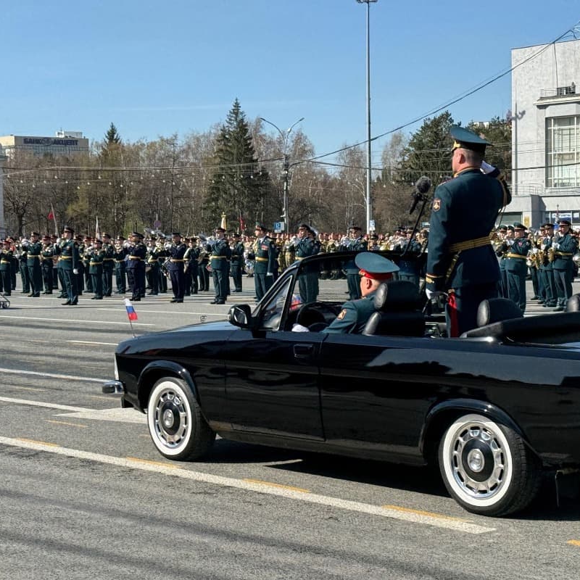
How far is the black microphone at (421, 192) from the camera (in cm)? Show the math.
Opposite edges: (424, 175), (411, 214)
Real span across the line of sight ≈ 27.2 cm
Apparent span = √((424 − 411)² + (214 − 175)²) = 41 px
Focal length ≈ 1120 px
Depth = focal length × real span ÷ apparent span = 1120 × 27.2 ÷ 41 = 743.0 cm
